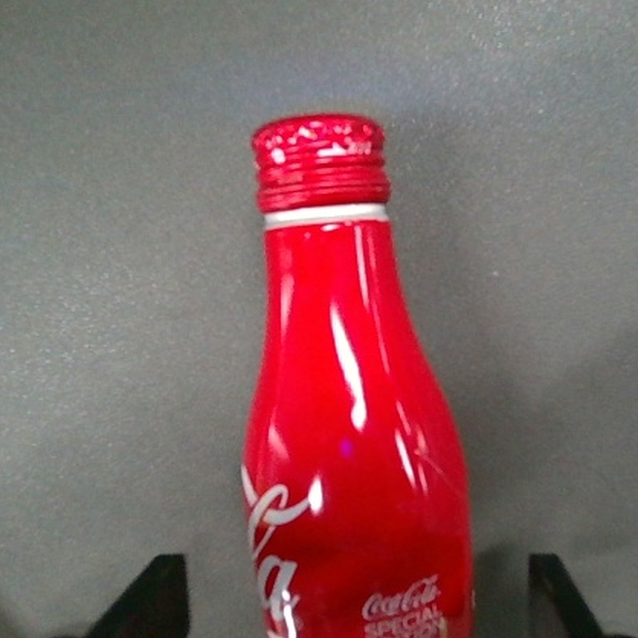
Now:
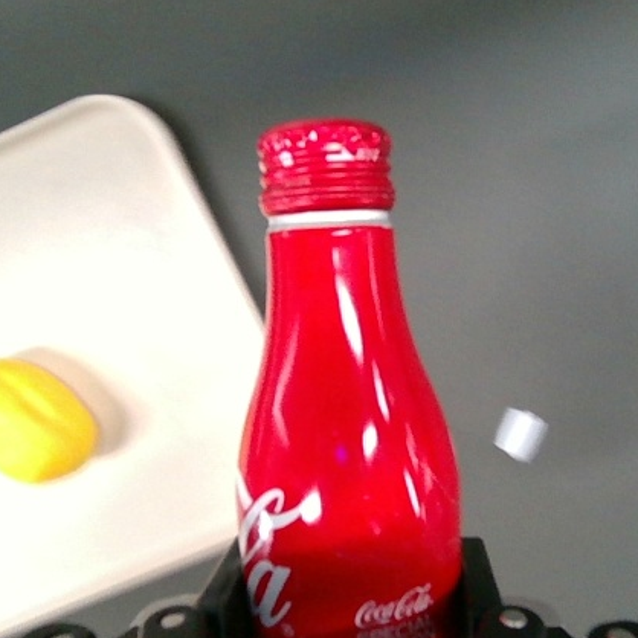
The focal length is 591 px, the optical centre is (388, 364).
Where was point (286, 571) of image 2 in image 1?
moved
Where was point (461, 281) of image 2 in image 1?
[177, 318]
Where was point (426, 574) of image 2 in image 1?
moved
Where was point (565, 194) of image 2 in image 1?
[343, 79]
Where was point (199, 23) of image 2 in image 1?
out of view
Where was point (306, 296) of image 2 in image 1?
moved
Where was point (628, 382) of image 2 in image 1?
[605, 456]
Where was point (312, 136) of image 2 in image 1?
moved
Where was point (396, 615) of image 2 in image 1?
moved
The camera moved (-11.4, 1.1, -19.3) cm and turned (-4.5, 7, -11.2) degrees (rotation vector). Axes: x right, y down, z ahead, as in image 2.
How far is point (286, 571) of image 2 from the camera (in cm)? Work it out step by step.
In image 1: it moved, so can't triangulate
Depth by eye ≈ 11.6 cm
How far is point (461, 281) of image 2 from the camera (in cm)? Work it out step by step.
In image 1: (177, 318)
Lens distortion: small
With the camera's turn undone = (177, 318) rotated by (4.5, -7, 11.2) degrees = (107, 217)
Parallax in x = 107 − 461 = -354 px
Pixels from centre = 107 − 388 = -281 px
Depth = (focal length × move right − pixels from centre × move ahead) / parallax = (591 × (-11.4) − (-281) × (-19.3)) / (-354) = (-6737.4 − 5423.3) / (-354) = -12160.7 / (-354) = 34.4 cm
